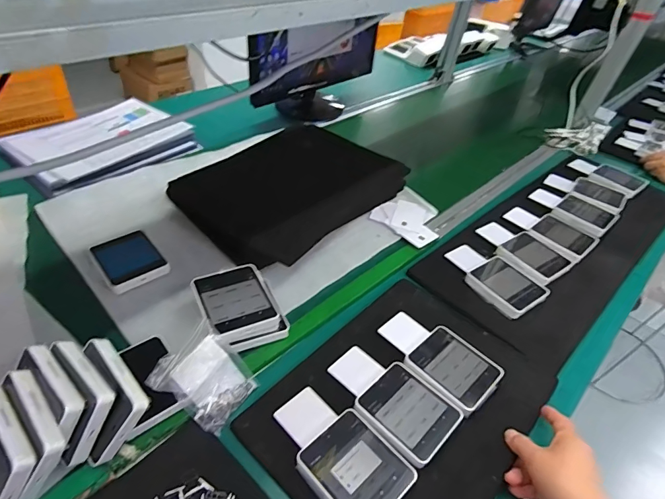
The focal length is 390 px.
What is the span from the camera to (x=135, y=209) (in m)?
0.66

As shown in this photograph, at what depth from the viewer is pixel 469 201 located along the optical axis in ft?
2.74

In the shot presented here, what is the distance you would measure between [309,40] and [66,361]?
2.789ft

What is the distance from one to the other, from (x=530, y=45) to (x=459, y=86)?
55.9 centimetres

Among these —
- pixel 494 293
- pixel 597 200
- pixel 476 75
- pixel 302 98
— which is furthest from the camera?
pixel 476 75

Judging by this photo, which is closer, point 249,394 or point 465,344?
point 249,394

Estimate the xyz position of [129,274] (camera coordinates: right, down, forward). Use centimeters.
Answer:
(-28.2, 3.6, 52.2)

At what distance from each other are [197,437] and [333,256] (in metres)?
0.34

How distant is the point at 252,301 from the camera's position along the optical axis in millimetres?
472

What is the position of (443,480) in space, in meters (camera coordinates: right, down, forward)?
(0.115, 0.241, 0.399)

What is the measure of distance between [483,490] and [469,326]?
21.5 cm

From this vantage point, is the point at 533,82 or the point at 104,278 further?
the point at 533,82

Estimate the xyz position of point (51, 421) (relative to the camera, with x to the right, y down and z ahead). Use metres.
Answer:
(-0.245, 0.150, 0.315)

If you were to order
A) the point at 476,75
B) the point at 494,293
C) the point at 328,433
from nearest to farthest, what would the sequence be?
1. the point at 328,433
2. the point at 494,293
3. the point at 476,75

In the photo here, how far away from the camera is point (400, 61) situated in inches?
57.28

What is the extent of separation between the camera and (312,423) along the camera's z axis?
0.42 m

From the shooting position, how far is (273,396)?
1.457 feet

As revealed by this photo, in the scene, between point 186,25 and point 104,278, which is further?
point 104,278

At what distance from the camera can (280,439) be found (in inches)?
16.03

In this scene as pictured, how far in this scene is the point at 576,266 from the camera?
694mm

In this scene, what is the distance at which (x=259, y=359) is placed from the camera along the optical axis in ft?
1.57

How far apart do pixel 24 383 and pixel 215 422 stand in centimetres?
18.6

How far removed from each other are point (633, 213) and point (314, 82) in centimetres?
76.0
